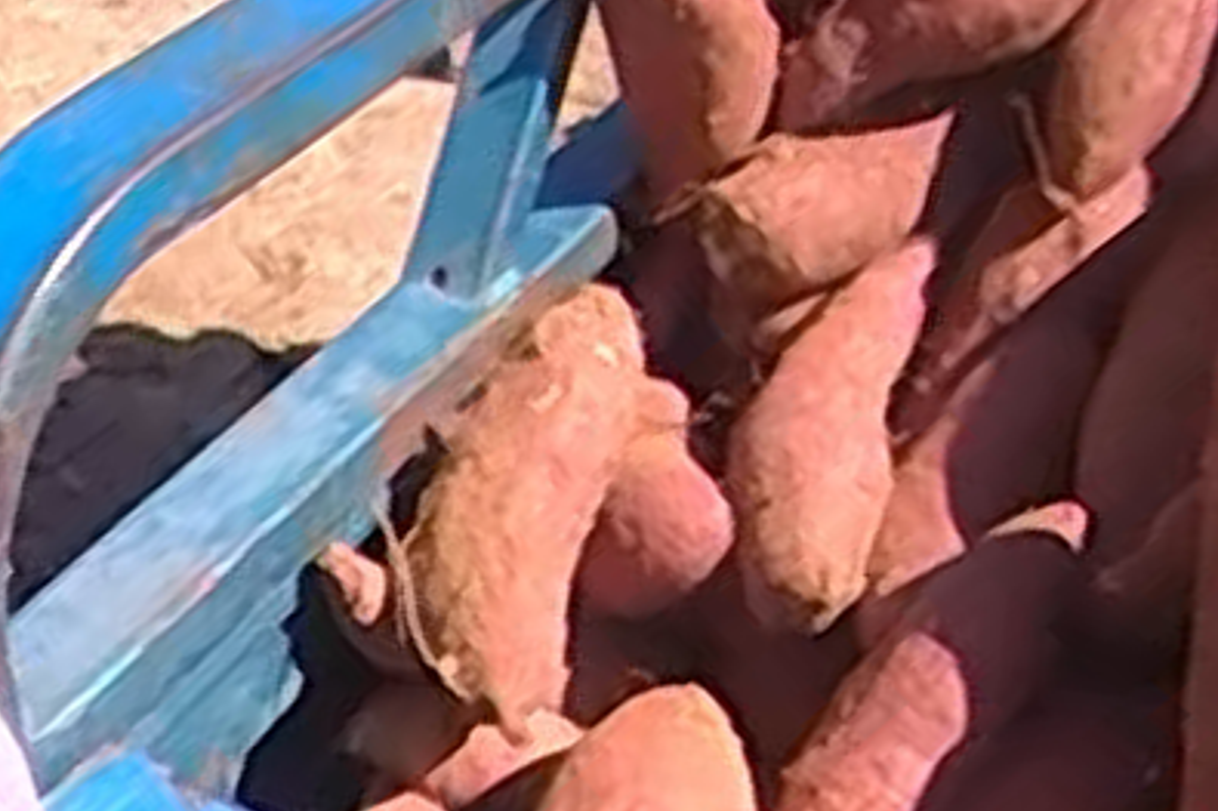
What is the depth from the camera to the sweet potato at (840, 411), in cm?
67.2
